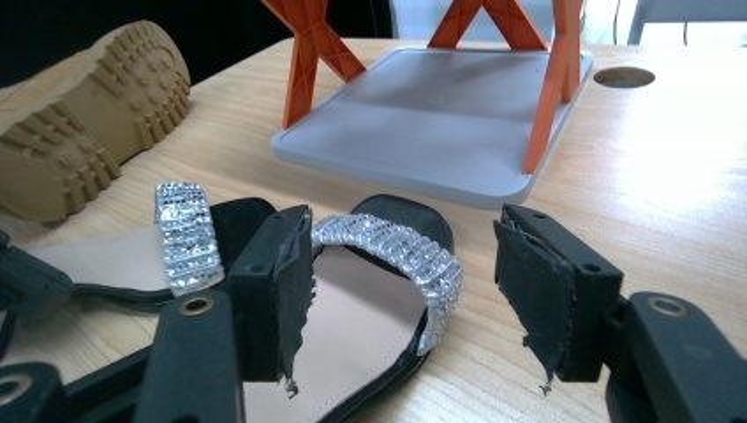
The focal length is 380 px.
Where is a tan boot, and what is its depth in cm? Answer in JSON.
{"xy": [88, 113], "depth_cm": 37.0}
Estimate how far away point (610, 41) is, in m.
1.679
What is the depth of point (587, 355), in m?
0.075
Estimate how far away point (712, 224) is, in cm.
21.5
